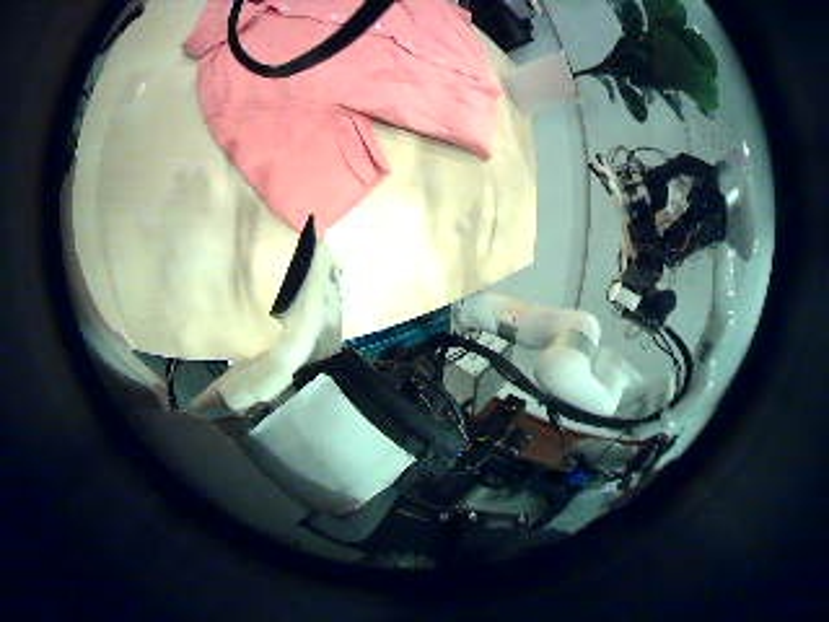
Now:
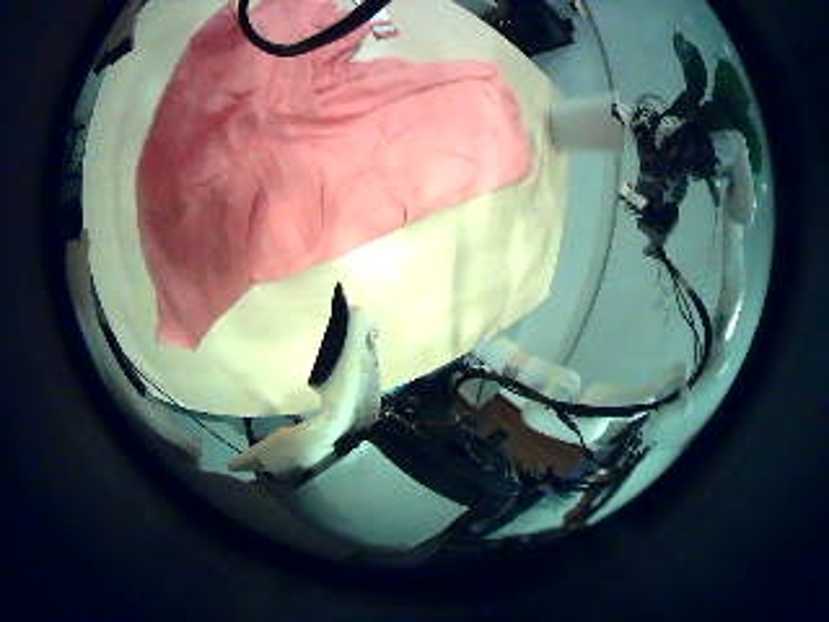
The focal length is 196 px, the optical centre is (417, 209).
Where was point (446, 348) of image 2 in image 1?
[421, 287]
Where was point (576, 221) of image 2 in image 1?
[551, 200]
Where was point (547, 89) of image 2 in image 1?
[505, 60]
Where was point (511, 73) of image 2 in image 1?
[467, 36]
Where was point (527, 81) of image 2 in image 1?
[483, 46]
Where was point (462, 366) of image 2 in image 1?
[446, 337]
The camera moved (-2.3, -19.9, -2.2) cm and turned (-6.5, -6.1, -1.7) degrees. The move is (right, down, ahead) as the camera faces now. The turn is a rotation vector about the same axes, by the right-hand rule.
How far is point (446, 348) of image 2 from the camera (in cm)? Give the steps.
Match in image 1: (421, 287)
Lens distortion: too large to triangulate
Estimated depth ≈ 36.3 cm
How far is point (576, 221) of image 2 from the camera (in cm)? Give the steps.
Match in image 1: (551, 200)
Lens distortion: too large to triangulate
Estimated depth ≈ 89.9 cm
